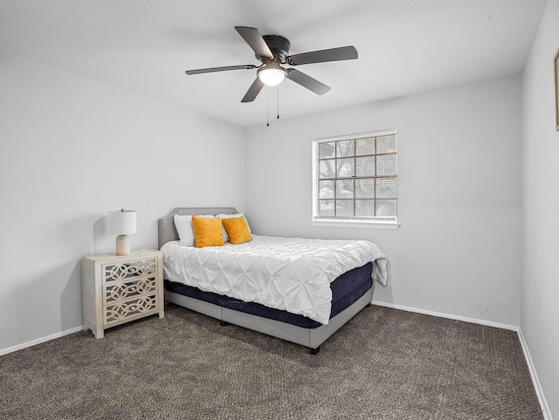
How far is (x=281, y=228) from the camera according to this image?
4.63 meters

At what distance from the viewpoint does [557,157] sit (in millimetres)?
1701

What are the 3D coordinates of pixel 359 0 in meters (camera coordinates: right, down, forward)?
(0.50, -1.31, 1.92)

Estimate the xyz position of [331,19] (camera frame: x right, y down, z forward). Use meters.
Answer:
(0.36, -1.31, 2.11)

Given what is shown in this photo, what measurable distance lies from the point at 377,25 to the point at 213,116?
2.76 meters

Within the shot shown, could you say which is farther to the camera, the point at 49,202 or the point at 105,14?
the point at 49,202

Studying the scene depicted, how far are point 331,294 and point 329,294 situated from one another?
0.08 metres

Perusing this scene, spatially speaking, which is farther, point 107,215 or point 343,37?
point 107,215

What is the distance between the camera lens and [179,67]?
2816 millimetres

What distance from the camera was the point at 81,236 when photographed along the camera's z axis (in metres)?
3.02

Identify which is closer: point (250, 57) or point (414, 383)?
point (414, 383)

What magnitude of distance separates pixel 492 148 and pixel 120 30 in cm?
352

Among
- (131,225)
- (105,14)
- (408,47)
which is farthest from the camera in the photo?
(131,225)

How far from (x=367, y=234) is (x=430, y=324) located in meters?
1.19

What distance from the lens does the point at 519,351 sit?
257 centimetres

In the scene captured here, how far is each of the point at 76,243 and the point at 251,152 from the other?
2.81 m

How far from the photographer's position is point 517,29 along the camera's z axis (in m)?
2.26

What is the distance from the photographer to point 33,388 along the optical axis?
2037 millimetres

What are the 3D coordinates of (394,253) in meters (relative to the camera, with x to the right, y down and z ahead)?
(1.38, 0.52, 3.71)

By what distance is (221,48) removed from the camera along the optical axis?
2.48 meters

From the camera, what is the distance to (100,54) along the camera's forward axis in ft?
8.45

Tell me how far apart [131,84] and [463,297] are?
4.21 metres

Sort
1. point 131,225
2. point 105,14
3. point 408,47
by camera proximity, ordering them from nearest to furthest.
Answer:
point 105,14 → point 408,47 → point 131,225
